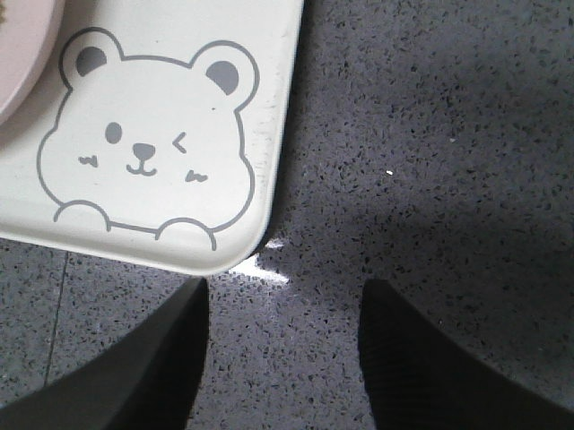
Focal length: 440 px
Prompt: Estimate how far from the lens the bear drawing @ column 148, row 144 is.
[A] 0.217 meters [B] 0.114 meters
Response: [A] 0.217 meters

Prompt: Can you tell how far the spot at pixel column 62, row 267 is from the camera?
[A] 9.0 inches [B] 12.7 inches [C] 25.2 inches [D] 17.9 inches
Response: [A] 9.0 inches

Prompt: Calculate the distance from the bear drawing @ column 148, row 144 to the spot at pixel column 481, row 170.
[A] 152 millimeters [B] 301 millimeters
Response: [A] 152 millimeters

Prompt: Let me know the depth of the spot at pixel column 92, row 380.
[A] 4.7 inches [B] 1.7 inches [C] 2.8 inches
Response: [C] 2.8 inches

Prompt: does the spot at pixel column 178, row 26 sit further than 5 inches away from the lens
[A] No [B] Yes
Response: [B] Yes

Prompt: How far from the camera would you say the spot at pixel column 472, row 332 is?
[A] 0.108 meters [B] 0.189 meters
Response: [B] 0.189 meters

